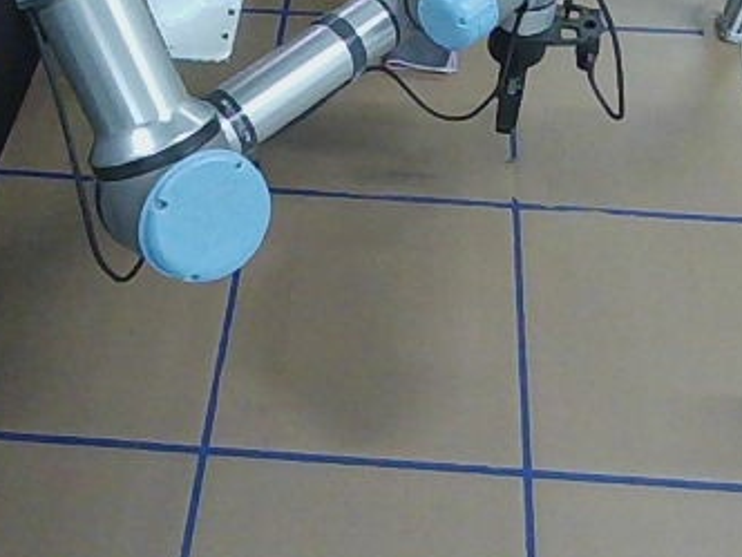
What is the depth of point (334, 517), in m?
0.97
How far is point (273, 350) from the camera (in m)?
1.10
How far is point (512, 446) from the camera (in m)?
1.03
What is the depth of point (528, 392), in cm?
106.3
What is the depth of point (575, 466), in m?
1.01
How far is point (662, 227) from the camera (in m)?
1.21
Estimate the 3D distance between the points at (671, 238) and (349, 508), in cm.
60.9
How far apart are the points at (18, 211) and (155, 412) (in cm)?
38.4
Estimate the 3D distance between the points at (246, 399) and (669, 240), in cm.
64.6
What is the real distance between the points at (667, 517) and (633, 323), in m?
0.26
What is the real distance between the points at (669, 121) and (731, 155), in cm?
10.8
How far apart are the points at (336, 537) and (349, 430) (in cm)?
13.0
